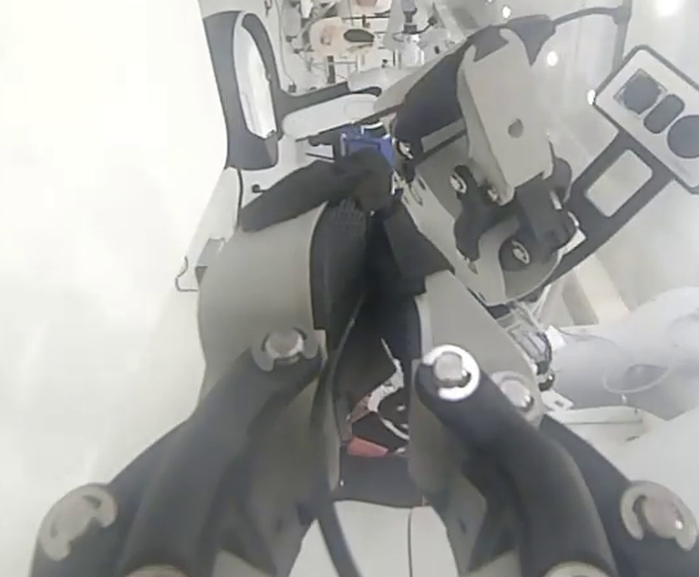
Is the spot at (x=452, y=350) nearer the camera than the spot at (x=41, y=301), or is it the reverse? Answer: spot at (x=452, y=350)
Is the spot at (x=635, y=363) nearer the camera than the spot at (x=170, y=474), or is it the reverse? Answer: spot at (x=170, y=474)
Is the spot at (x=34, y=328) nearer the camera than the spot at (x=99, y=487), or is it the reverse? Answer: spot at (x=99, y=487)
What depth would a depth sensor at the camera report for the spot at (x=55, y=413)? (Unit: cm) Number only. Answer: 38.1
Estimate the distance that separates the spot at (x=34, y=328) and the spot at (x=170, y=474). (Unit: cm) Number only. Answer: 32.7
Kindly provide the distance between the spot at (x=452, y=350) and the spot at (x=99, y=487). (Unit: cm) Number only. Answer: 5.3
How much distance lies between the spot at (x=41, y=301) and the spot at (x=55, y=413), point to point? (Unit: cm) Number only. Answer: 7.1
